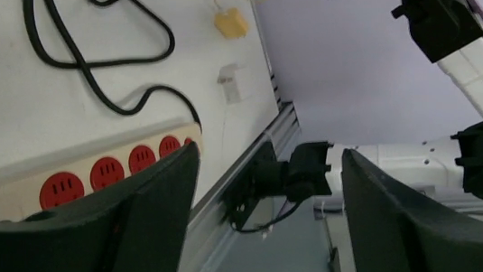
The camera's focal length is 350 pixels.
* **left/right shift for the power strip @ column 48, row 188:** Left 7 inches
